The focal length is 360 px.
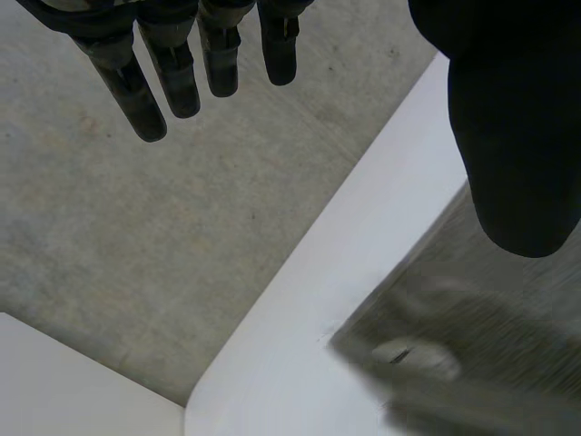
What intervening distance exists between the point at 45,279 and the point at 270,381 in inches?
16.28

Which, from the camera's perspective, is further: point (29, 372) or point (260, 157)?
point (260, 157)

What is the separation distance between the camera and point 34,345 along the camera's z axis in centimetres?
53.9

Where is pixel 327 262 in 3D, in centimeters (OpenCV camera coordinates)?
(5.2, 6.1, 52.0)

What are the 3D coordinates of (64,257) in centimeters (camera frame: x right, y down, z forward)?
(-37.3, 6.0, 58.2)

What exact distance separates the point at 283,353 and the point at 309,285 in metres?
0.107

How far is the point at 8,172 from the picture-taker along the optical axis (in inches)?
21.59

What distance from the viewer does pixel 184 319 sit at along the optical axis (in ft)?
2.112

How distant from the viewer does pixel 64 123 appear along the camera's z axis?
56.2 cm

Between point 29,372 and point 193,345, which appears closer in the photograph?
point 29,372

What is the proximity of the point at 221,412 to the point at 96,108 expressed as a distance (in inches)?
19.92

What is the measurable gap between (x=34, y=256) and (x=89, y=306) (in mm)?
118

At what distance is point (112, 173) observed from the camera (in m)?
0.588

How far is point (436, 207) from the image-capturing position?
15.01 inches

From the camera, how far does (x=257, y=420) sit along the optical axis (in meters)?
0.410

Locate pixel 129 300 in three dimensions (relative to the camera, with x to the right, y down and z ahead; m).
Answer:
(-0.281, 0.137, 0.615)

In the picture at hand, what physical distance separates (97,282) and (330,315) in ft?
1.362

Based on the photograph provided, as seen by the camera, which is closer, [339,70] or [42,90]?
[42,90]

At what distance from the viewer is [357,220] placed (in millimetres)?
528

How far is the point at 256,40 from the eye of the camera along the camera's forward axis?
625 millimetres

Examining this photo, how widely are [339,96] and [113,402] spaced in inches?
25.35
